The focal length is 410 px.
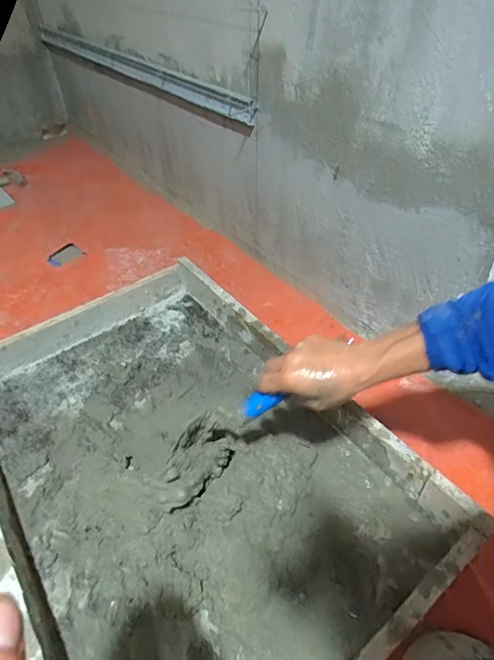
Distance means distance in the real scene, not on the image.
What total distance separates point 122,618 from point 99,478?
0.567 ft

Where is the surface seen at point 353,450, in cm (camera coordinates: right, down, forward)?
(17.2, 19.2, 66.4)

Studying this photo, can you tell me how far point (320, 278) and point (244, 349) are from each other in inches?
9.71

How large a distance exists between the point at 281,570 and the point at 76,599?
0.270 meters

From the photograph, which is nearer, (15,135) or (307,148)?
(307,148)

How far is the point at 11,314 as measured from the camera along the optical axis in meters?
0.966

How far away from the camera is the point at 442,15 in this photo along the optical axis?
515 millimetres

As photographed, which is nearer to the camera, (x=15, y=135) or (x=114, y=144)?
(x=114, y=144)

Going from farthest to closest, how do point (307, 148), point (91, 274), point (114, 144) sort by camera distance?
1. point (114, 144)
2. point (91, 274)
3. point (307, 148)

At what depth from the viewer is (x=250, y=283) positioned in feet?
3.364

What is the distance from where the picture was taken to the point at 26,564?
0.560 m

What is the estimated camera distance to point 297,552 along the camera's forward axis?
0.554m

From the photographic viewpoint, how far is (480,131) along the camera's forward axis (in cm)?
53.5

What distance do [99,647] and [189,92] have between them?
110.3 cm

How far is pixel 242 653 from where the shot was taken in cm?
48.9

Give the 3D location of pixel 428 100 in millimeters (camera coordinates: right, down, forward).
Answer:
(251, -317, 573)

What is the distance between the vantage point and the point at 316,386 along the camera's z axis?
18.16 inches

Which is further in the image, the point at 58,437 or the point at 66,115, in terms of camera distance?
the point at 66,115

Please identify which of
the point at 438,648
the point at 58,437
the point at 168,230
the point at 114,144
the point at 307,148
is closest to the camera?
the point at 438,648

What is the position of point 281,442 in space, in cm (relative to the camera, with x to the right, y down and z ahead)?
(5.5, 18.1, 66.9)

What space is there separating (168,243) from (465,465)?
2.940 feet

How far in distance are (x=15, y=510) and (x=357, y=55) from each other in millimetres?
856

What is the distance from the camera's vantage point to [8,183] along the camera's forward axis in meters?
1.461
